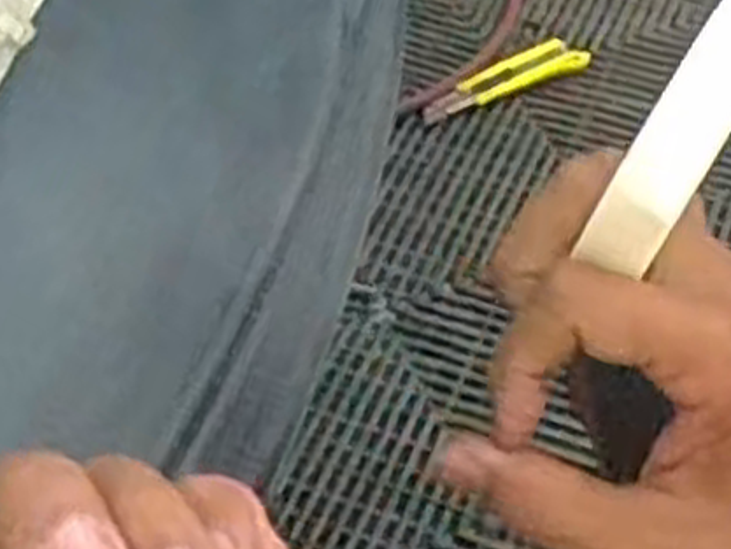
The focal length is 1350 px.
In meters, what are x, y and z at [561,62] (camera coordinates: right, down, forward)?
(0.177, -0.191, 1.198)

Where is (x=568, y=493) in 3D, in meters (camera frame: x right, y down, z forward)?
(0.053, 0.057, 0.347)

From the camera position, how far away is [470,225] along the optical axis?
1.10 metres

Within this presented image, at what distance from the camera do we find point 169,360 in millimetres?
355

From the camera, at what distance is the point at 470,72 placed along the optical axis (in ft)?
3.94

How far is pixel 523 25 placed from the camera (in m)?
1.25

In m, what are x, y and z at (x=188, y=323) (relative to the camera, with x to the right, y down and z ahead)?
(-0.046, 0.013, 0.362)

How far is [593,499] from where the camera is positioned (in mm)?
346

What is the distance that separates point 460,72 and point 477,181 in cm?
12.5

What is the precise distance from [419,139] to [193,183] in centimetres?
78.3

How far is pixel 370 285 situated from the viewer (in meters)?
1.05

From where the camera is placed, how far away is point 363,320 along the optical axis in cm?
103.2

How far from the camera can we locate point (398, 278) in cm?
105.8

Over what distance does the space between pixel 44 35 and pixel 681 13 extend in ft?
3.33

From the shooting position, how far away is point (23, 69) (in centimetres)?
32.7
